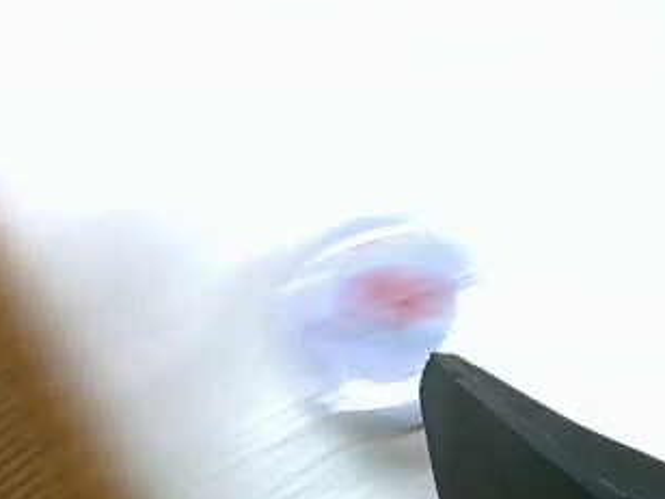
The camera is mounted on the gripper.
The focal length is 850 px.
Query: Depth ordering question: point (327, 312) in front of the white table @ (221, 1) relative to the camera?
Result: yep
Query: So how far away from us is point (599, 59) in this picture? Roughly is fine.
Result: ~0.37 meters
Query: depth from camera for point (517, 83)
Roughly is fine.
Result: ~0.37 meters
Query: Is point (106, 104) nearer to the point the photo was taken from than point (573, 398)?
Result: nope
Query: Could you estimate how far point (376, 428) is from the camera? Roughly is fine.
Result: ~0.33 meters
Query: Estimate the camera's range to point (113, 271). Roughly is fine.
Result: ~0.37 meters
